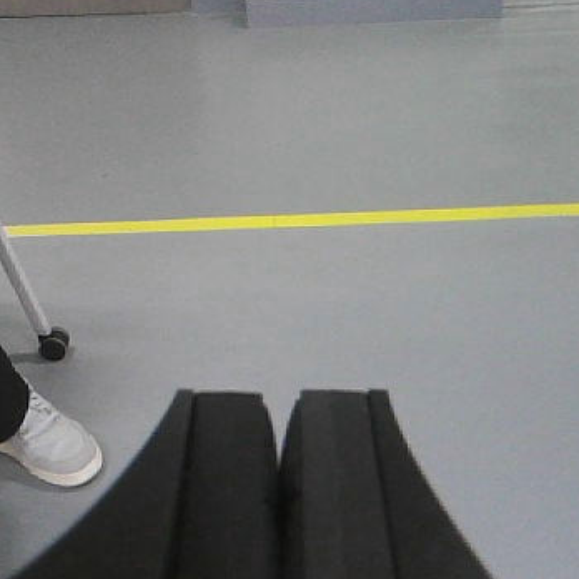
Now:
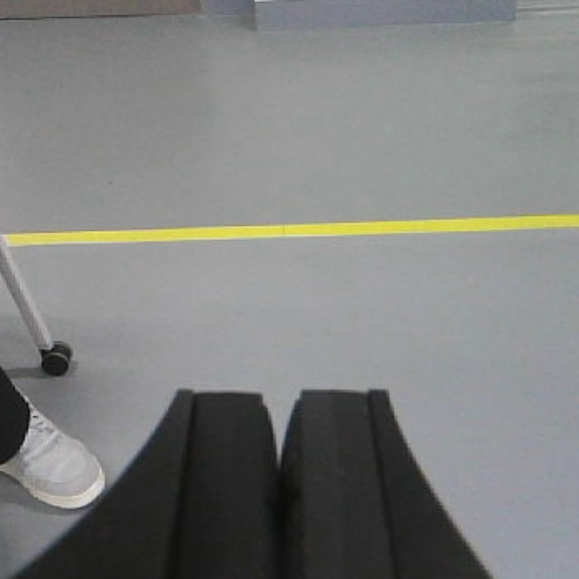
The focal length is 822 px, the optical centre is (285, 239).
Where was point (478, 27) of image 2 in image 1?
[466, 24]
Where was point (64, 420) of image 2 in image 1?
[62, 402]
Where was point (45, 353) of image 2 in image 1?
[43, 338]
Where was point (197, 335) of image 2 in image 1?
[191, 321]
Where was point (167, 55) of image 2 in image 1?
[160, 52]
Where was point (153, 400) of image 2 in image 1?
[150, 384]
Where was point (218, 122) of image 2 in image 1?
[211, 117]
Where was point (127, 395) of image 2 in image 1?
[123, 378]
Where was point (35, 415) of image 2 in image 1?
[35, 396]
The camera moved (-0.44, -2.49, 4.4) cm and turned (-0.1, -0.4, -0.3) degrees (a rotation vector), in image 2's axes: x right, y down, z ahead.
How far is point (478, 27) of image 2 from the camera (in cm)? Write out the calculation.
In image 1: (466, 24)
Lens distortion: small
With the camera's turn undone = (466, 24) rotated by (0.1, 0.4, 0.3) degrees = (473, 23)
Shift in x = 473 - 478 = -5 px, too small to triangulate
Depth: about 298.0 cm
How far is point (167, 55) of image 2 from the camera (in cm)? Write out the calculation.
In image 1: (160, 52)
Lens distortion: small
With the camera's turn undone = (160, 52) rotated by (0.1, 0.4, 0.3) degrees = (167, 50)
Shift in y = 50 - 55 = -5 px, too small to triangulate
Depth: about 289.9 cm
